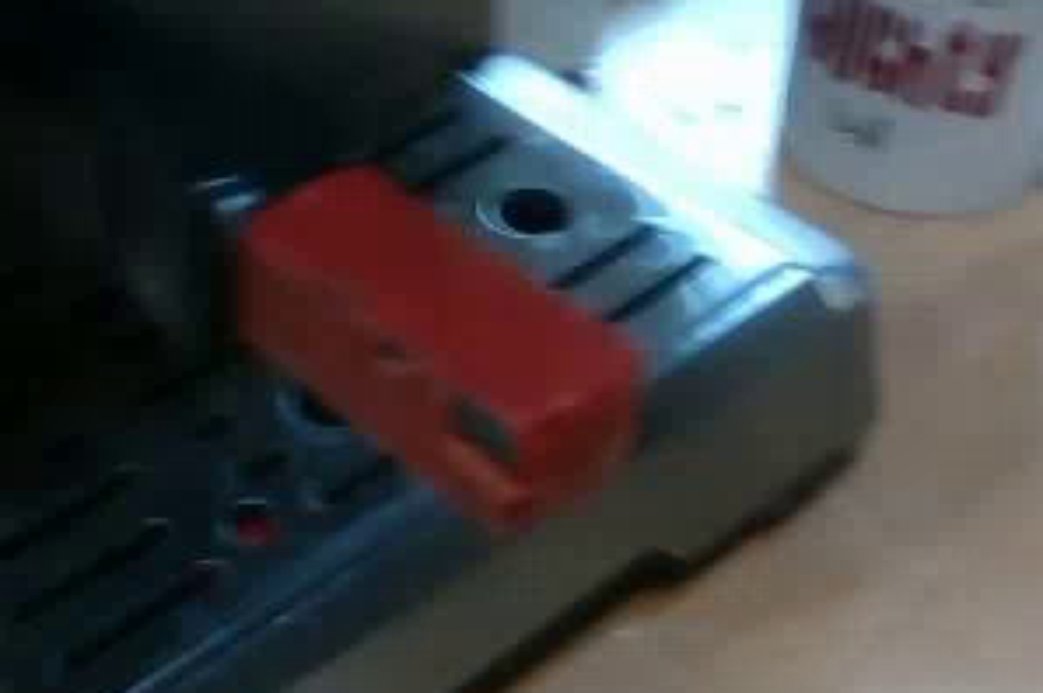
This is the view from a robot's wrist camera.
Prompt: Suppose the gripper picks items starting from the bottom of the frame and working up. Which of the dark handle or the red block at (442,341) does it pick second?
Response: the dark handle

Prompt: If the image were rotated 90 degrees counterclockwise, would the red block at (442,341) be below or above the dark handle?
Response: above

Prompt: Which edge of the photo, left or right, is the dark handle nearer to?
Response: left

